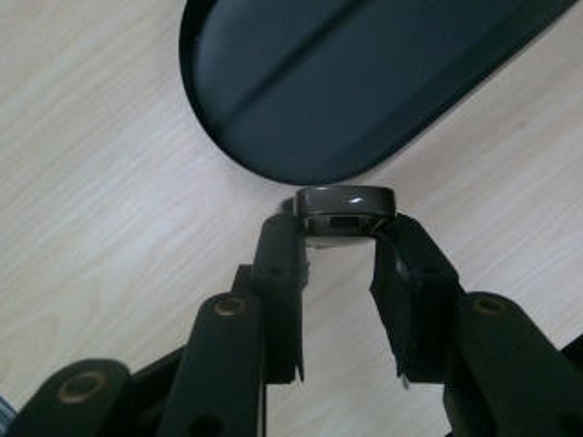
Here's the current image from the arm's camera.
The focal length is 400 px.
* **the small dark rounded fob at (343, 206) z-depth:** 0.09 m
* **the black oval tray at (343, 73) range from camera:** 0.26 m
* **the point at (2, 128) distance to camera:** 0.26 m
